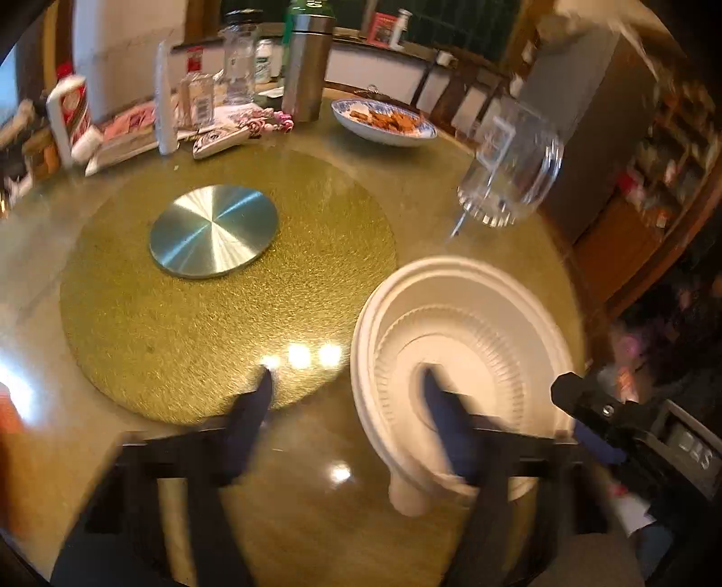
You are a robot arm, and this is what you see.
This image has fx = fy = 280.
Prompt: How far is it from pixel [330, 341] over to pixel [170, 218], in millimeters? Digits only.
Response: 191

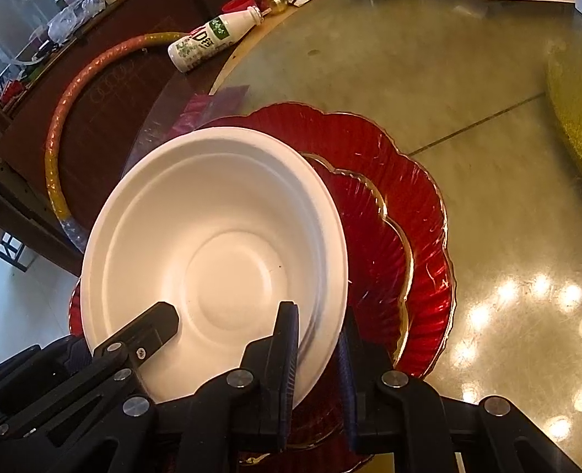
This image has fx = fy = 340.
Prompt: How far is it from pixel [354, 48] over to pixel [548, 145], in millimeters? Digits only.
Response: 229

